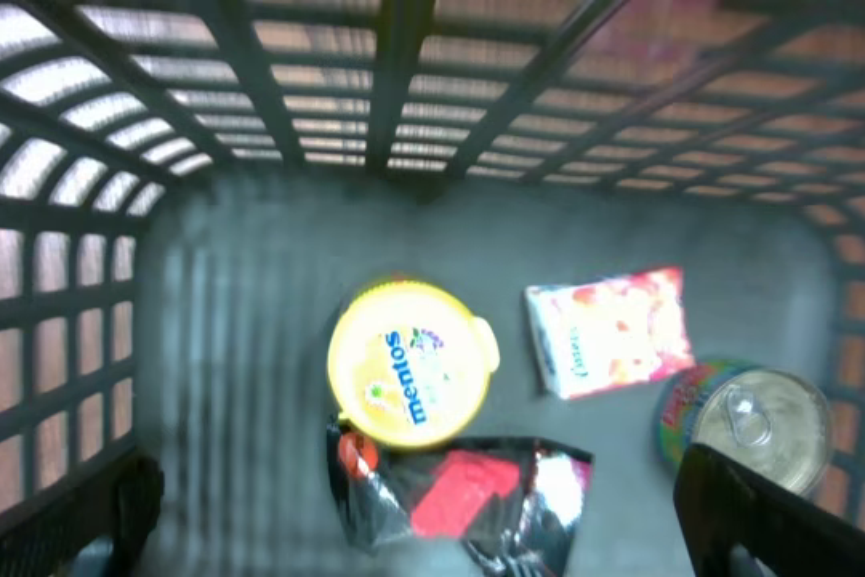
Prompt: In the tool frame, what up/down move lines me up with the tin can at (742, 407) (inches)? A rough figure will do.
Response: Down: 4 in.

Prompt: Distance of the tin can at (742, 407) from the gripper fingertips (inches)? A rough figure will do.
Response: Approximately 9 in.

